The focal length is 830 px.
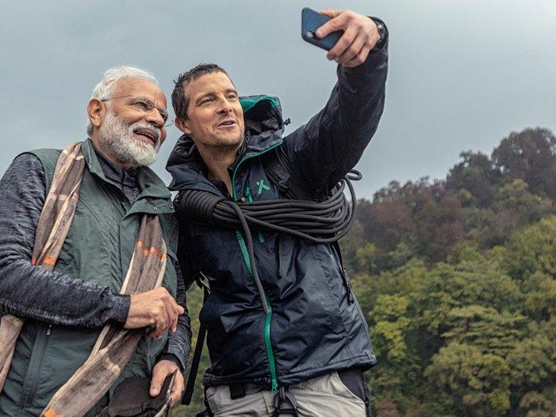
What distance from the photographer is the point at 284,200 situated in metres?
3.79

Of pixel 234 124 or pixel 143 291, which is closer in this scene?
pixel 143 291

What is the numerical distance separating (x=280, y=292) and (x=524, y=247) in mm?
55868

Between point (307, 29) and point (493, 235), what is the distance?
2886 inches

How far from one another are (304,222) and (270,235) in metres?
0.17

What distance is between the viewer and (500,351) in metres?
45.0

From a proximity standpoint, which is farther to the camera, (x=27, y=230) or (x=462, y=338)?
(x=462, y=338)

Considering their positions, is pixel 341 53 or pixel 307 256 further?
pixel 307 256

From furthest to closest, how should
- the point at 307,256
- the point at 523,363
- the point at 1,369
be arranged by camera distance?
the point at 523,363, the point at 307,256, the point at 1,369

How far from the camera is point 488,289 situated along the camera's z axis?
50.5 m

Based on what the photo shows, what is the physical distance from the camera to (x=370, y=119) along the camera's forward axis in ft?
12.0

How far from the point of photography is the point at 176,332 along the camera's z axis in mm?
3762

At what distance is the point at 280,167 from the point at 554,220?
63006 mm

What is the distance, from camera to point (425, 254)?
76.5 metres

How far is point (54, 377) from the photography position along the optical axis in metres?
3.12

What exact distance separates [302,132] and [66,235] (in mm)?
1230

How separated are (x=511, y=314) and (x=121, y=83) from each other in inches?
1879

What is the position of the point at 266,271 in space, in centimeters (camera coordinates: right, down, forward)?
(-5, 28, 371)

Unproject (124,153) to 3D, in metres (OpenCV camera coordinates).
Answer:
(-0.69, -0.25, 3.74)

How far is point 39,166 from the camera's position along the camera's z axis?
3.46 m

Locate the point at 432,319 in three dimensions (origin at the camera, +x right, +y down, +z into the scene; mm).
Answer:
(9455, 6783, 50688)

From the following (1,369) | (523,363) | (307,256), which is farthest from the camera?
(523,363)

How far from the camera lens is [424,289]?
172ft
